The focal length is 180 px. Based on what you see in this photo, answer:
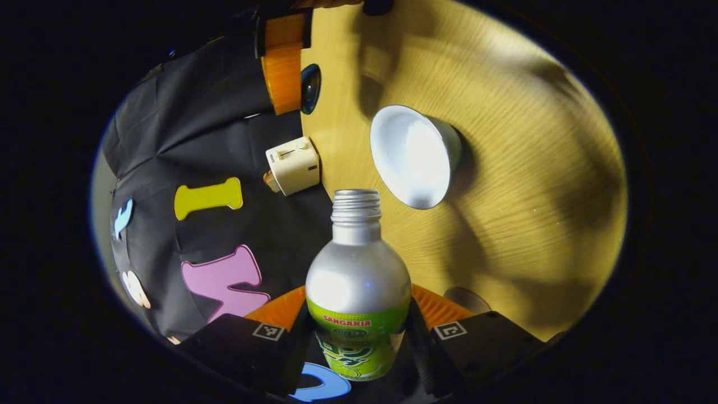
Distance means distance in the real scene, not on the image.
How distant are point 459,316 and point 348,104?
29.0 cm

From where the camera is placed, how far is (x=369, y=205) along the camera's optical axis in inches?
3.34

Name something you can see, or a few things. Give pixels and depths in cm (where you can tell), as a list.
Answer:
- cup (415, 157)
- bottle (358, 292): 7.2 cm
- coaster (468, 299)

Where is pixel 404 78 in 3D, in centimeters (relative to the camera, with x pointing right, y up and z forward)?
(4.0, 12.2, 11.3)

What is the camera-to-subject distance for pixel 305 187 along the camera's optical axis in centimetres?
62.2

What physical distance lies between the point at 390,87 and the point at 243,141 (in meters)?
0.657

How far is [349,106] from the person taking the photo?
0.736 feet

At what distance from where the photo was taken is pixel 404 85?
0.119 metres

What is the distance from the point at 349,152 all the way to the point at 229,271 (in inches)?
19.13

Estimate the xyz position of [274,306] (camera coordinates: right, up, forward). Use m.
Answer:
(-0.051, -0.071, 0.084)

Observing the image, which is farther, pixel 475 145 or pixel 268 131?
pixel 268 131

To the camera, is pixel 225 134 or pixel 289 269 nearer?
pixel 289 269

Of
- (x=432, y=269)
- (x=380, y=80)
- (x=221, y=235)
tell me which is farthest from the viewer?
(x=221, y=235)

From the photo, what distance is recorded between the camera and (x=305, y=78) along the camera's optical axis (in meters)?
0.108

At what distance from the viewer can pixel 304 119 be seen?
1.662ft

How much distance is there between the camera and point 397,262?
8.8 centimetres

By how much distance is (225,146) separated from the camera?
550mm

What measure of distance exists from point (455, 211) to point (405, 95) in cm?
12.9
